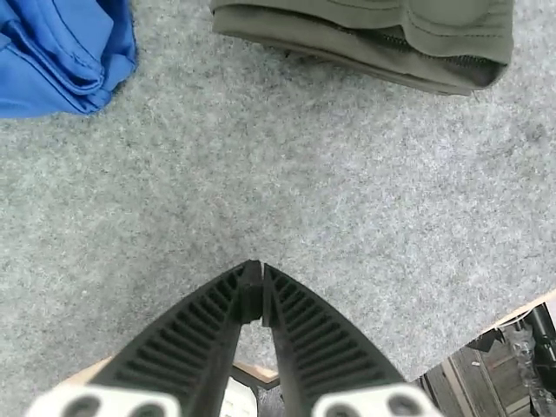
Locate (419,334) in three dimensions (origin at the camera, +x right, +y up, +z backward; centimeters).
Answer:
(8.2, -7.7, -24.3)

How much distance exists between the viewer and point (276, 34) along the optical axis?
7.19 inches

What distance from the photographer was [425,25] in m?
0.195

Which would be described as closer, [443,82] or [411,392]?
[411,392]

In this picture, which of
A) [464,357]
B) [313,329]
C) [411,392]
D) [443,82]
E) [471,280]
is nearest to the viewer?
[411,392]

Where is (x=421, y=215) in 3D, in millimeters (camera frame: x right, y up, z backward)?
(82, -4, -238)

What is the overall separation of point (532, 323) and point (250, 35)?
1160 mm

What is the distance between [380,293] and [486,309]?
0.244ft

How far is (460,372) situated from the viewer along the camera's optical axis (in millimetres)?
1155

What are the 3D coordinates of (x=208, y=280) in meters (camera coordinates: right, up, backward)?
(-0.046, -0.042, -0.229)

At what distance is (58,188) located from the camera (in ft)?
0.696

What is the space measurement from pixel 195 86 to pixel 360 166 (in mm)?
102

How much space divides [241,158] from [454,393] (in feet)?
4.023

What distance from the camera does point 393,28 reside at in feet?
0.629

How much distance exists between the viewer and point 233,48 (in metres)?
0.210

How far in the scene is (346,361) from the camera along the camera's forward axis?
88mm

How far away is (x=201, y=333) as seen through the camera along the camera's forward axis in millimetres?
98

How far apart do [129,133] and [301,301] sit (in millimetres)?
149

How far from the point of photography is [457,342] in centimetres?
25.0

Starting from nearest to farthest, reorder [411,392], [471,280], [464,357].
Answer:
[411,392], [471,280], [464,357]

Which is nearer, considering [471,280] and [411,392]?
[411,392]

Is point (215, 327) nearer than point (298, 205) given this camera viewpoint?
Yes

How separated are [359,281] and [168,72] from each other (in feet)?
0.522
